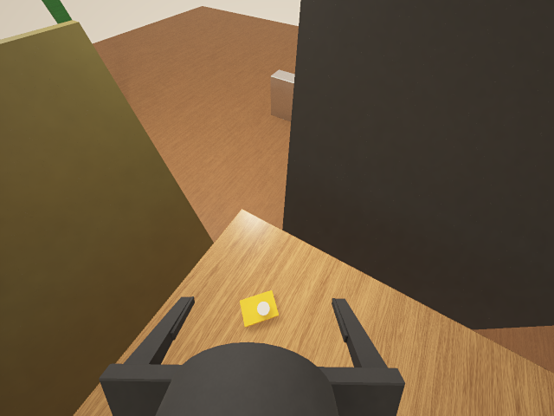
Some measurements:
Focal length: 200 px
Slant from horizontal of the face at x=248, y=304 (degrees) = 0
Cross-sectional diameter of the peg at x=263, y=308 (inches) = 1
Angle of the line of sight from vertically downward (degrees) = 33
